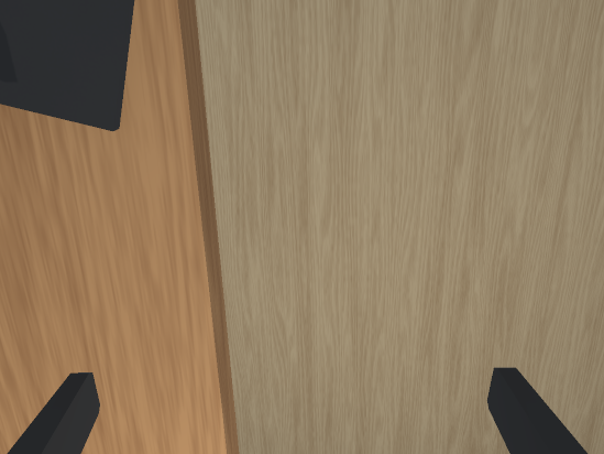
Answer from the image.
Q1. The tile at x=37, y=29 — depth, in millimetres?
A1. 134 millimetres

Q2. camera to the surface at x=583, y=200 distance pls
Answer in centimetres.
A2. 109.0 centimetres

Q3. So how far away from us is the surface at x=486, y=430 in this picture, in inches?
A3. 52.5 inches

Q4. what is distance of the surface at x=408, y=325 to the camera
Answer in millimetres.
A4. 1211 millimetres

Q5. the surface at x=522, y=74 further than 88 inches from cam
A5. No

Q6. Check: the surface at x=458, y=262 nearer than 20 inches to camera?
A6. No

